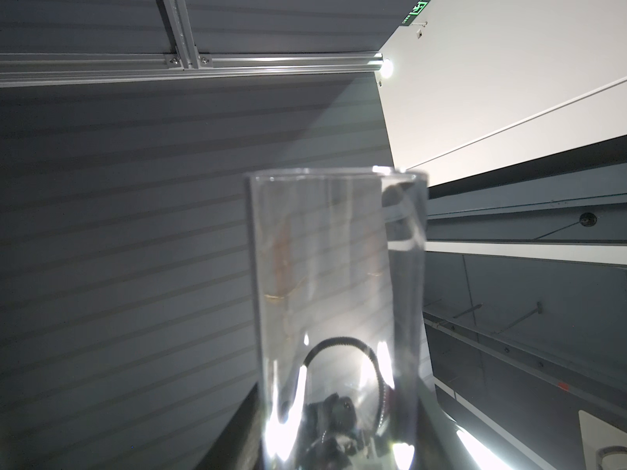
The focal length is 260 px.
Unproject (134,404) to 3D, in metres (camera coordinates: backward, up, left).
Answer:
(-0.599, -0.339, 0.377)

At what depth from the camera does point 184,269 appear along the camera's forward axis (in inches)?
24.61

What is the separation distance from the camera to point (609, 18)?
984 millimetres

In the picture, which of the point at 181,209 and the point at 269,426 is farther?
the point at 181,209

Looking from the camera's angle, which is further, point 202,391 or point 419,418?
point 202,391

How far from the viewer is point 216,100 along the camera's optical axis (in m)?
0.645

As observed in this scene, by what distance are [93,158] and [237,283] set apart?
14.87 inches

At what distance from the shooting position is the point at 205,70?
0.624 meters

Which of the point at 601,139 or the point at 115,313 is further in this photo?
the point at 601,139

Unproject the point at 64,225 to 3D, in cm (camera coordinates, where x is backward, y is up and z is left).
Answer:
(-57.3, 1.7, 49.0)

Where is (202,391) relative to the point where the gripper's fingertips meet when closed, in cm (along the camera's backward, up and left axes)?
(-53.8, -28.5, 26.0)

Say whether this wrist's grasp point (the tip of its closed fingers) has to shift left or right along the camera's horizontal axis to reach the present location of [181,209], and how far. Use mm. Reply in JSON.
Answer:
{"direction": "left", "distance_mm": 302}

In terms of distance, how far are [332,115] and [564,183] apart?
188.5 centimetres

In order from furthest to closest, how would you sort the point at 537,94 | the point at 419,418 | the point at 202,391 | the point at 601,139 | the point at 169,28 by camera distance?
1. the point at 537,94
2. the point at 601,139
3. the point at 202,391
4. the point at 169,28
5. the point at 419,418

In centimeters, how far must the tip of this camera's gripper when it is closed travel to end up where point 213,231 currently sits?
59.9

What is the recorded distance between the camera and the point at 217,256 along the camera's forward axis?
642 millimetres

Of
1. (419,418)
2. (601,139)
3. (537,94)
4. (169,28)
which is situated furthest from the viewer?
(537,94)

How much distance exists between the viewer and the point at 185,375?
2.046ft

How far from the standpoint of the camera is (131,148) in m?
0.602

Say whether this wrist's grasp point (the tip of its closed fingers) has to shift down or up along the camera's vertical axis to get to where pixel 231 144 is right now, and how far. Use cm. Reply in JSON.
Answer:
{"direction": "up", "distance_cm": 25.3}

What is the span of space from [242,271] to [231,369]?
0.713ft

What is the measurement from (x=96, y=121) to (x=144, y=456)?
669 millimetres

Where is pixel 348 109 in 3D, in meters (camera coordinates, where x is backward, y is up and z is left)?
(-0.731, 0.328, -0.103)

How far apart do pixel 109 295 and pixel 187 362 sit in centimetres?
20.7

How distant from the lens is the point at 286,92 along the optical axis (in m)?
0.688

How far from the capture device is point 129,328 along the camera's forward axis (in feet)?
1.963

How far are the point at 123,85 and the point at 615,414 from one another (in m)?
2.436
